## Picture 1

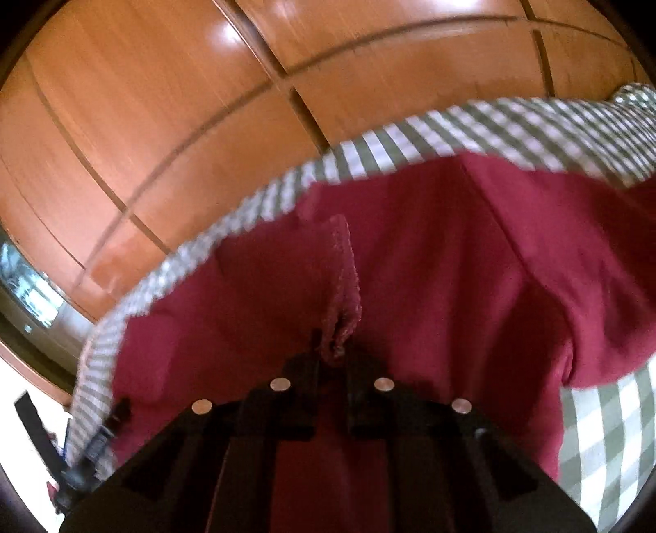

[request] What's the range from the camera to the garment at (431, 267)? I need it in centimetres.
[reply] roughly 11 centimeters
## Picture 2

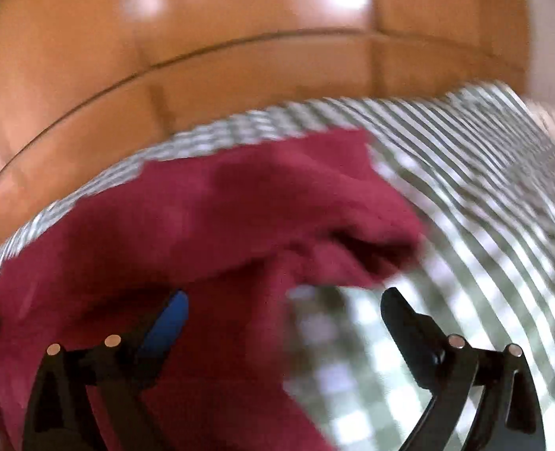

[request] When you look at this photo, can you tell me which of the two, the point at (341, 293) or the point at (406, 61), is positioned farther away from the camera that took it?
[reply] the point at (406, 61)
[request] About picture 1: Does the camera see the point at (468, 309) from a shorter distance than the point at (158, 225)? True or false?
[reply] true
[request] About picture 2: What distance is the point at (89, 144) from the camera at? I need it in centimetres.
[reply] roughly 32 centimeters
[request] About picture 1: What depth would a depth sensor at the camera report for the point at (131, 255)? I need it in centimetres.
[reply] roughly 44 centimeters
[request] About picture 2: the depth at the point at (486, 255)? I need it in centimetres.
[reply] roughly 13 centimeters
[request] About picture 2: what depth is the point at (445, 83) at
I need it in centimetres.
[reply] roughly 39 centimeters
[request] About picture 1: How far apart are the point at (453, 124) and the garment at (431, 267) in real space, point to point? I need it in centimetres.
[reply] roughly 18 centimeters
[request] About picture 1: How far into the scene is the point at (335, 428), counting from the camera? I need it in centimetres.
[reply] roughly 10 centimeters
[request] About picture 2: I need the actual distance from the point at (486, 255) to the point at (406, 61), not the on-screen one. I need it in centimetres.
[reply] roughly 42 centimeters
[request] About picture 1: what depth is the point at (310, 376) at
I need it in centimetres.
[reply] roughly 8 centimeters
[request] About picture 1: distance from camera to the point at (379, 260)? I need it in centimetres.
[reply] roughly 13 centimeters
